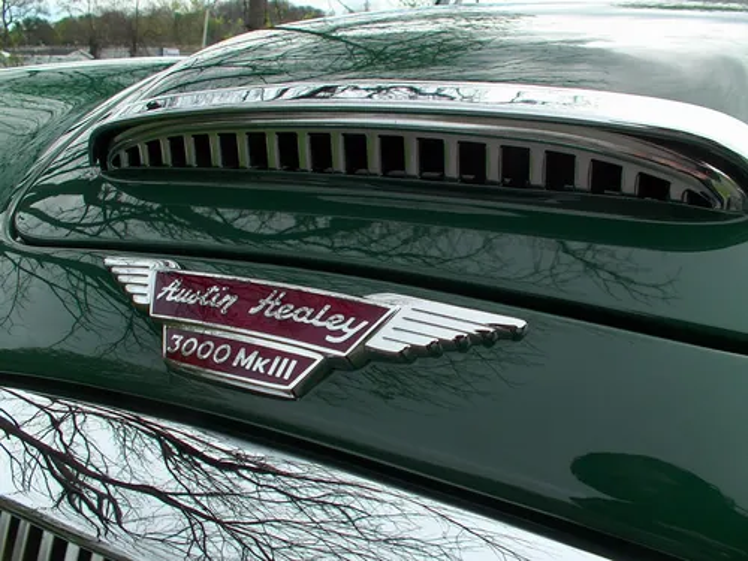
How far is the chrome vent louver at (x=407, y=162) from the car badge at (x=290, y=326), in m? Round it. 0.12 m
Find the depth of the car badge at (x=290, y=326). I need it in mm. 579 mm
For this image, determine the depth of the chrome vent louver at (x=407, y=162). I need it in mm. 636 mm
